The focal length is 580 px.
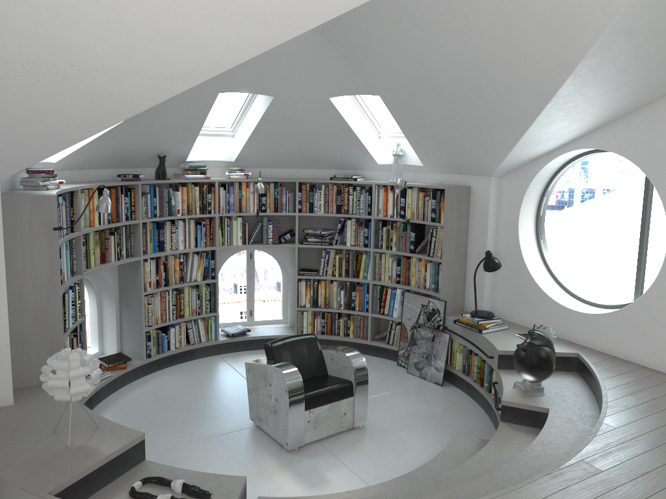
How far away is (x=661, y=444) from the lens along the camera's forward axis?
11.3ft

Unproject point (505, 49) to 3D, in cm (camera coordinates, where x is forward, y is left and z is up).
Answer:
(382, -114, 121)

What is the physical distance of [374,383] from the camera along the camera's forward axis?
6007 millimetres

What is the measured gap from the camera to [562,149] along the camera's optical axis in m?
5.28

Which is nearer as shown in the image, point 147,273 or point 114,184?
point 114,184

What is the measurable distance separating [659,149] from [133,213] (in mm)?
4790

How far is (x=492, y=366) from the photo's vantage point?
521 centimetres

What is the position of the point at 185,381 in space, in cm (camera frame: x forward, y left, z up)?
(596, 152, -155)

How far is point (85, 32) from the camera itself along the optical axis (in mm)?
2329

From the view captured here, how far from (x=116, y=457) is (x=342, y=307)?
3.89 metres

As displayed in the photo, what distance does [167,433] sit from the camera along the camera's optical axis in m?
4.87

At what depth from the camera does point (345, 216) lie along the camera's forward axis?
6.72m

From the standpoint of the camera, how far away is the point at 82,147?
5.00m

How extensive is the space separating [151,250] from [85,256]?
939mm

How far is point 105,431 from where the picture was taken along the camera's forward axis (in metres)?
3.48

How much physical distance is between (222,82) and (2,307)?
8.85ft

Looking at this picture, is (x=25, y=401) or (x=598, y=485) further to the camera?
(x=25, y=401)

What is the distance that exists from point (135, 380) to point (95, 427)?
8.31ft

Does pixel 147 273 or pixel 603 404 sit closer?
pixel 603 404

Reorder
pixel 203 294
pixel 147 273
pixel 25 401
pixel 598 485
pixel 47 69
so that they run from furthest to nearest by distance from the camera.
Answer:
pixel 203 294
pixel 147 273
pixel 25 401
pixel 598 485
pixel 47 69

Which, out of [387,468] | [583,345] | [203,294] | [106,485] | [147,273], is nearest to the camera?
[106,485]

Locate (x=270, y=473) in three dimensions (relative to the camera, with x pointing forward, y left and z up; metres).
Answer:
(4.30, 0.47, -1.81)

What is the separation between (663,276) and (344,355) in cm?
266
